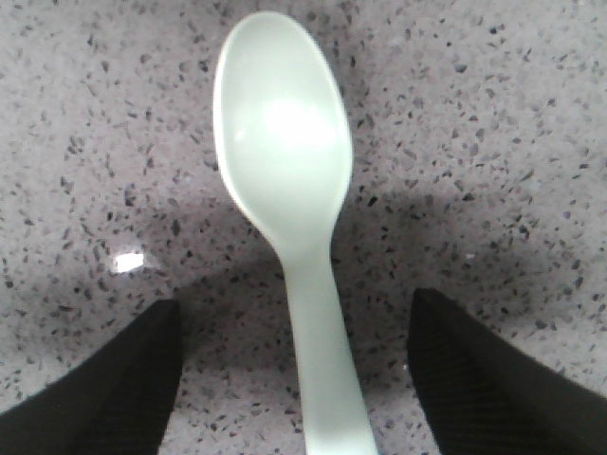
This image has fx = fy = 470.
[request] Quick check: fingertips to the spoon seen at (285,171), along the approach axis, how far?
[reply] To be level with the spoon seen at (285,171), the gripper must still advance 12 millimetres.
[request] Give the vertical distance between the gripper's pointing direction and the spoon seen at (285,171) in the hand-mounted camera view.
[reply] Relative to where the jaws point in the wrist view, the spoon seen at (285,171) is 38 millimetres up.
